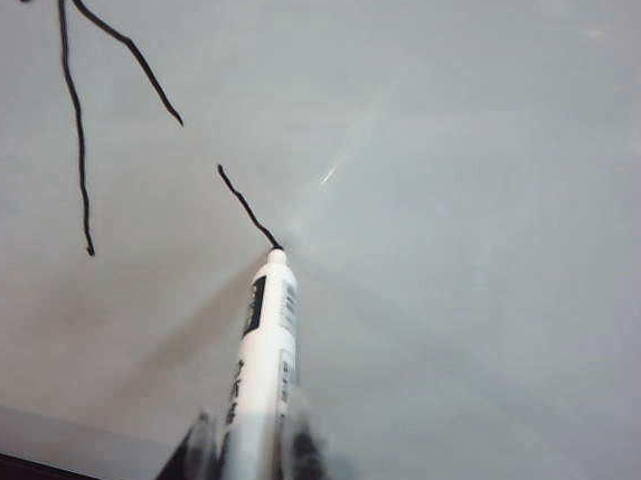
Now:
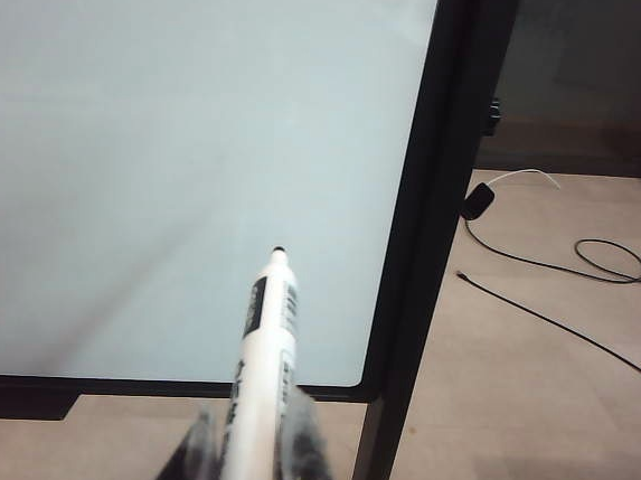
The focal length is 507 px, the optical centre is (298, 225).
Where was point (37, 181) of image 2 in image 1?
[498, 392]
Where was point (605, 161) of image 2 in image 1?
out of view
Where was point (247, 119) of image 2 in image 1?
out of view
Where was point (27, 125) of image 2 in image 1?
[511, 330]
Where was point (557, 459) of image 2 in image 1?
out of view
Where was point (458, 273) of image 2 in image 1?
out of view
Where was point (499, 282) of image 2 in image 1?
out of view
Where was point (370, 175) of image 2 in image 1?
out of view
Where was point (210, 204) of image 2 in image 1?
out of view
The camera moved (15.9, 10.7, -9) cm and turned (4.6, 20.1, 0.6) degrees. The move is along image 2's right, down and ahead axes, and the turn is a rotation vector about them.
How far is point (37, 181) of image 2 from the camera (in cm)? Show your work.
Same point in image 1: (498, 392)
Lens distortion: small
Corrected for the turn = (498, 392) rotated by (-4.6, -20.1, -0.6) degrees = (315, 424)
Parallax in x = 315 − 37 = 278 px
Pixels from centre = 315 − 298 = 17 px
Depth = (focal length × move right − pixels from centre × move ahead) / parallax = (507 × 15.9 − 17 × (-9)) / 278 = (8061.3 − (-153)) / 278 = 8214.3 / 278 = 29.5 cm
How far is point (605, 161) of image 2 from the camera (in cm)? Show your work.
Same point in image 1: out of view, so can't triangulate
Estimated depth ≈ 251.2 cm
